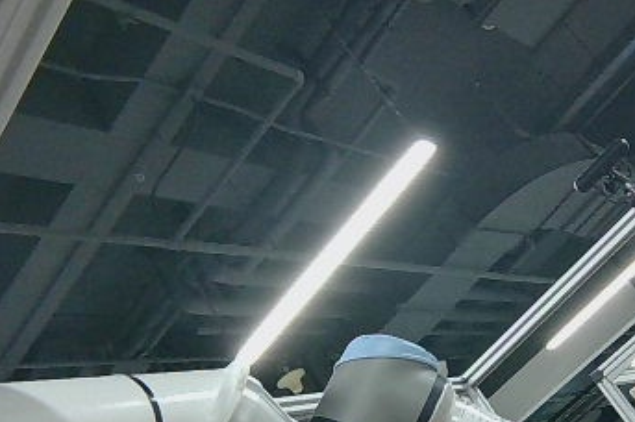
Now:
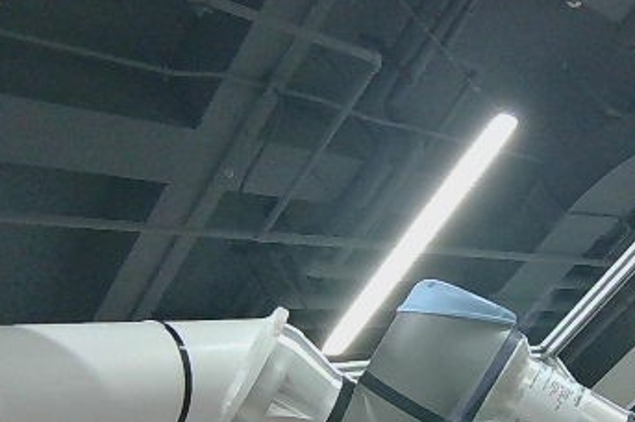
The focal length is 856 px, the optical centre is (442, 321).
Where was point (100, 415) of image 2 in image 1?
out of view
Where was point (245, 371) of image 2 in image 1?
out of view
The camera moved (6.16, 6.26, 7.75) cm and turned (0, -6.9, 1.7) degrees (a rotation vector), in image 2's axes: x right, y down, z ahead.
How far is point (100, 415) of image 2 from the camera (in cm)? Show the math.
Match in image 1: out of view, so can't triangulate
Depth by eye ≈ 71.8 cm
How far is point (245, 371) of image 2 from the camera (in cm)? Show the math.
Match in image 1: out of view, so can't triangulate
Depth by eye ≈ 81.7 cm
